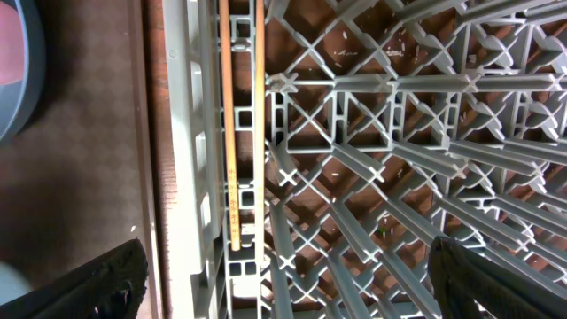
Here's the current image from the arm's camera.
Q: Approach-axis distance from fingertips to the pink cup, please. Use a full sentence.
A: The fingertips would come level with the pink cup after a forward move of 14.6 cm.
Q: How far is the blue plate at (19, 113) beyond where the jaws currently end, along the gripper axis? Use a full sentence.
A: Along where the gripper points, the separation between its tips and the blue plate is 10.2 cm.
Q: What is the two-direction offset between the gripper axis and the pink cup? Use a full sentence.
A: The planar move that aligns the end effector with the pink cup is 19.3 cm left and 5.7 cm up.
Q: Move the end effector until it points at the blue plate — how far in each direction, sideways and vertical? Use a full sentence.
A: The lateral and vertical move bringing the gripper in line with the blue plate is 16.6 cm left and 2.2 cm up.
